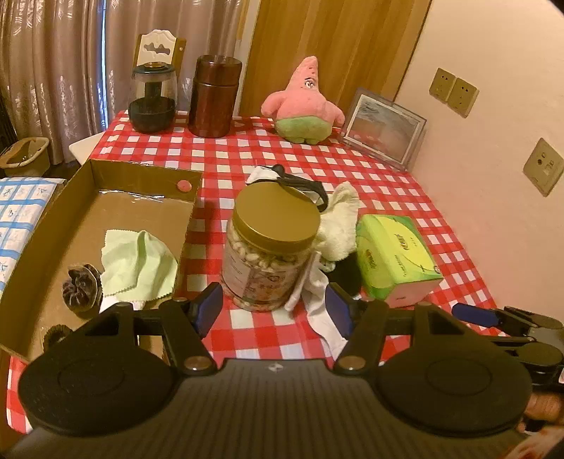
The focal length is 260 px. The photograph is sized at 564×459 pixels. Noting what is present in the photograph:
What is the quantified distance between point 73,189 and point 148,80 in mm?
320

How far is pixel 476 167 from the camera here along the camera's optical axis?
483mm

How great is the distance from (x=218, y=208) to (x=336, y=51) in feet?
1.88

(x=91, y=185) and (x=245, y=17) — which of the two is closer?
(x=91, y=185)

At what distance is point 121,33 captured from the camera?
3.300 ft

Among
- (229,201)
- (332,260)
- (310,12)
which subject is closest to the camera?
(332,260)

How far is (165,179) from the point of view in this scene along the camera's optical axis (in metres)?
0.40

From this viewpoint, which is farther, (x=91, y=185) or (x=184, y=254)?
(x=91, y=185)

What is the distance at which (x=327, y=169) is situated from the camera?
2.006ft

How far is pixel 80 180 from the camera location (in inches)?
13.27

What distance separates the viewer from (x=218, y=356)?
0.887 ft

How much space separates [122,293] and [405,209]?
1.909ft

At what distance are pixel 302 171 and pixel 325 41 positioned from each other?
0.40m

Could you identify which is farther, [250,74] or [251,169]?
[250,74]

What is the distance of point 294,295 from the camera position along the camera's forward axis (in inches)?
11.97

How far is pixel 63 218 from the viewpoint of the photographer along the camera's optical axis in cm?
30.0

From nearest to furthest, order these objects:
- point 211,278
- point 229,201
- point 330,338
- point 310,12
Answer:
point 330,338, point 211,278, point 229,201, point 310,12

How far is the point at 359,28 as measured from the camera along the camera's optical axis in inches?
22.67

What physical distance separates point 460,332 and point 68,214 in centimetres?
45.4

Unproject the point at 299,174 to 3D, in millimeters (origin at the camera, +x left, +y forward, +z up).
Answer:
(-53, 568, 107)

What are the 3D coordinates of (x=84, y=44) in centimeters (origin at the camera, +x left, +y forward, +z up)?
(109.3, 93.4, 102.2)

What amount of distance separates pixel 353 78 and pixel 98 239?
2.556ft

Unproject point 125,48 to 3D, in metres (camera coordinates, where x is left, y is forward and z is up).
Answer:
(0.869, 1.086, 1.010)
